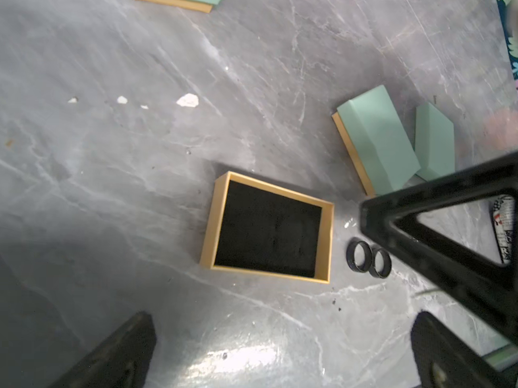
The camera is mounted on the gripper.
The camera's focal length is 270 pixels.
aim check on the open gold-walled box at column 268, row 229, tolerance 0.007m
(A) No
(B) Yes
A
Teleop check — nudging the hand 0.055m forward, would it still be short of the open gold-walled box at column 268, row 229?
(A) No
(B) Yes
B
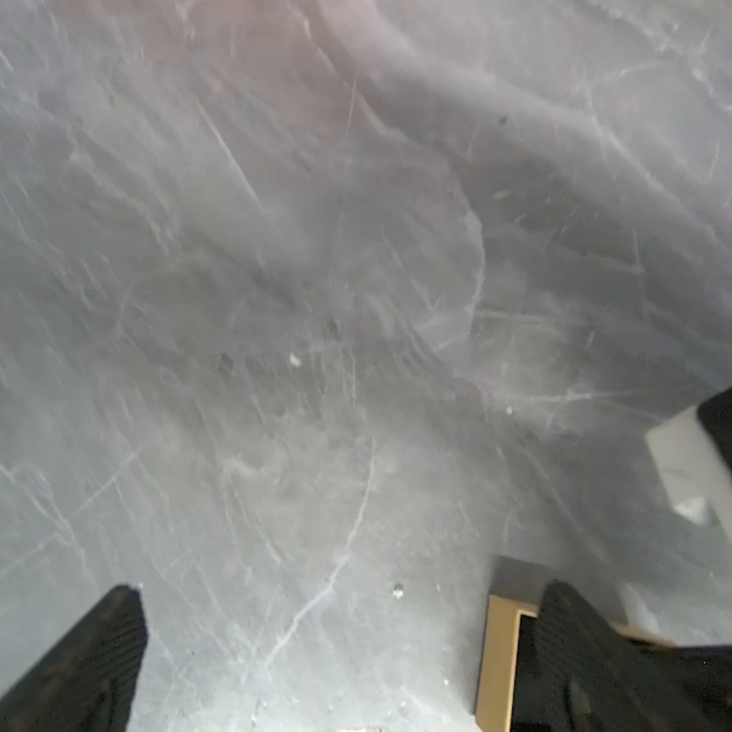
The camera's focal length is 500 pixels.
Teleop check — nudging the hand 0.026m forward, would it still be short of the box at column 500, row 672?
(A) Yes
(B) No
A
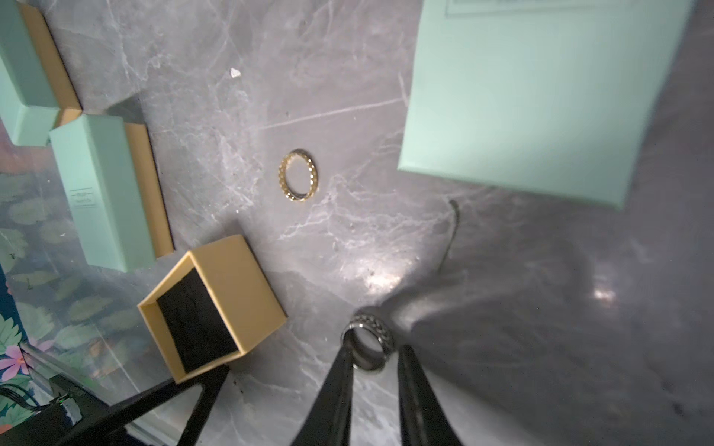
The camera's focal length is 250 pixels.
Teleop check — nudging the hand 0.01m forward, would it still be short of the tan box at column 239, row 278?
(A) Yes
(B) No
A
